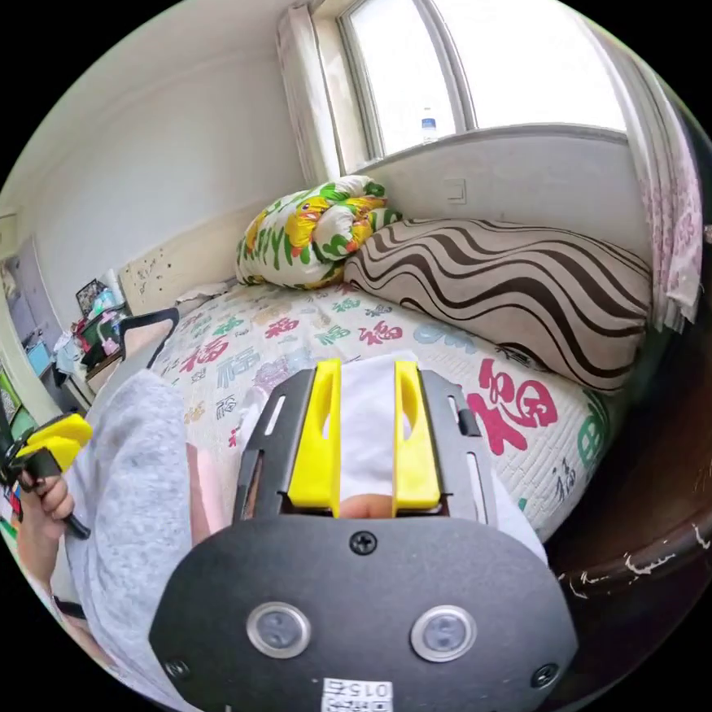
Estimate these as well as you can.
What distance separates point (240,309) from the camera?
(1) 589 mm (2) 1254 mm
2
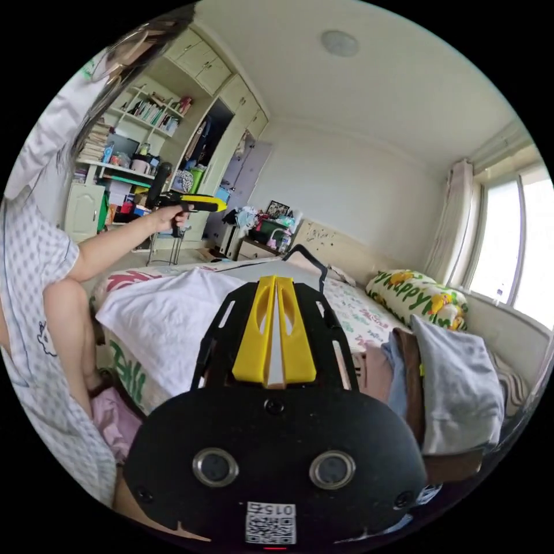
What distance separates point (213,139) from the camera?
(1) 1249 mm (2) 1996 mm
2
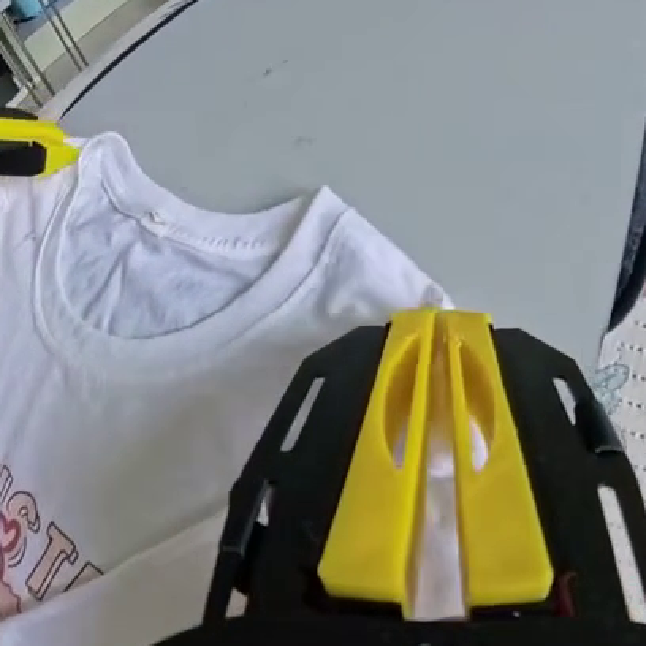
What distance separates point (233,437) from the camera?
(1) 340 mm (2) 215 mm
2
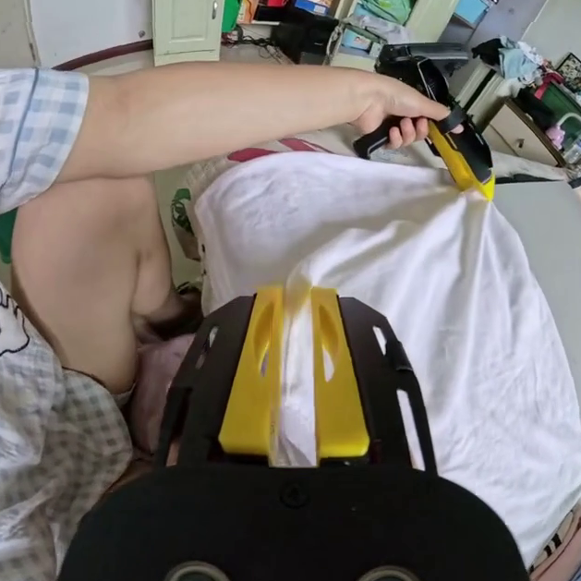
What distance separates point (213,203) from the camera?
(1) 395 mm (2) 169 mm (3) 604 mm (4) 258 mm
4
